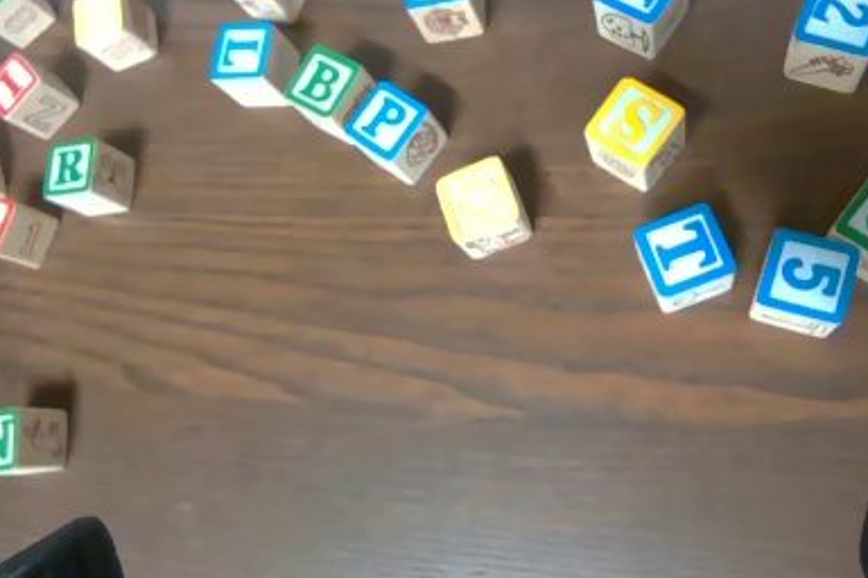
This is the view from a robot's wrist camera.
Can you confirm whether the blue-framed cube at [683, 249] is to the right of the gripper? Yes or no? yes
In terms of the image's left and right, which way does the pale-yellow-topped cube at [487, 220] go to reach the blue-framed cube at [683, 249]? right
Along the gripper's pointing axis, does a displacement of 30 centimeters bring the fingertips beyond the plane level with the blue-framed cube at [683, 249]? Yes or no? yes
